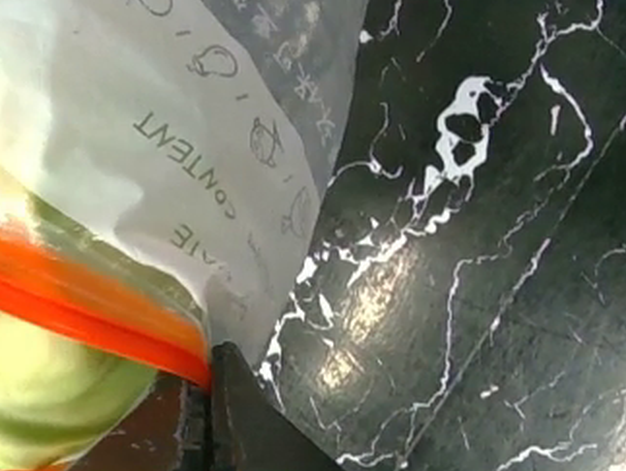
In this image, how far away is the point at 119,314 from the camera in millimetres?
112

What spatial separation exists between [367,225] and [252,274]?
0.217 meters

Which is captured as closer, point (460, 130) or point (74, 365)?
point (74, 365)

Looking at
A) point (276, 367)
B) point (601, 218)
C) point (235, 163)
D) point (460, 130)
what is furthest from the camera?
point (276, 367)

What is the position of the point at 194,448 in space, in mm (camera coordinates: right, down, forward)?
(-15, 26, 93)

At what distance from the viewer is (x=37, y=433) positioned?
0.405 feet

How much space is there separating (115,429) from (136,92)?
0.182 ft

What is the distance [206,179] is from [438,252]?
21.8cm

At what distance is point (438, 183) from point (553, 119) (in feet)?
0.170

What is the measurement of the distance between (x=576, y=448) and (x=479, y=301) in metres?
0.069

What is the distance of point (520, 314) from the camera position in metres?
0.321

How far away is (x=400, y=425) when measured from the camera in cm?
35.0

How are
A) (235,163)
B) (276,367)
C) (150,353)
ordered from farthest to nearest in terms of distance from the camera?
(276,367) → (235,163) → (150,353)

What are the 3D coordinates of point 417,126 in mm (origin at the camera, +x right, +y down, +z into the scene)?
(44, -47, 337)

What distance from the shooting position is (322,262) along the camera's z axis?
0.365 m

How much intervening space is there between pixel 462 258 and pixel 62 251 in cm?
24.1

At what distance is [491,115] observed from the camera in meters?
0.321

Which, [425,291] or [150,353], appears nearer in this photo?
[150,353]

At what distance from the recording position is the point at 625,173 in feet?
0.980

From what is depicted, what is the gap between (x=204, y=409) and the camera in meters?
0.107

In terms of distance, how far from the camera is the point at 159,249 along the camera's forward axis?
4.72 inches

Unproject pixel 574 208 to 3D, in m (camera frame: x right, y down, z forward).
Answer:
(0.100, -0.010, 0.308)

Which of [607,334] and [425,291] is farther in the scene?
[425,291]
